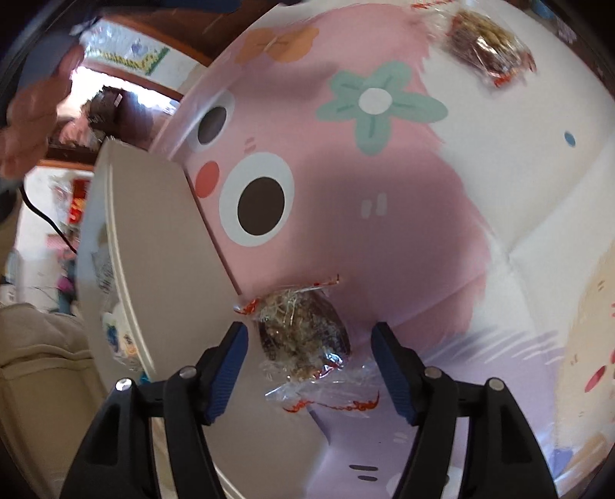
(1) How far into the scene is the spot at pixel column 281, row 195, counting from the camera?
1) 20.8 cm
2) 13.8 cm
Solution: 2
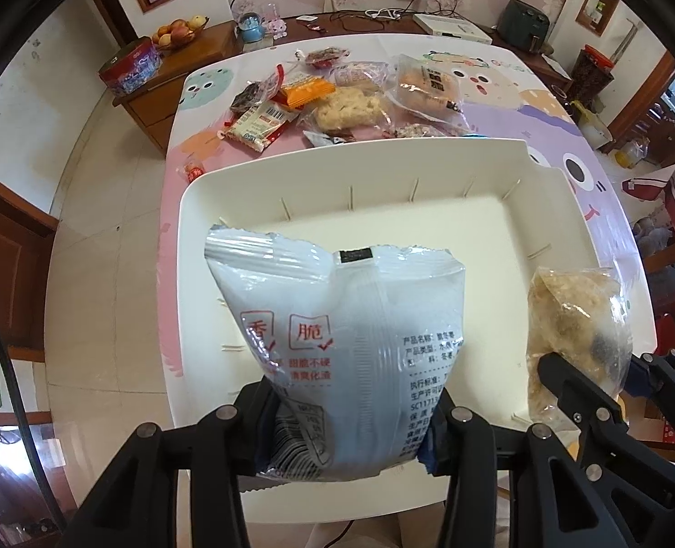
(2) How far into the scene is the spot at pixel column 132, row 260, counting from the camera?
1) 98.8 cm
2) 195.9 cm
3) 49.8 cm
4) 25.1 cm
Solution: 1
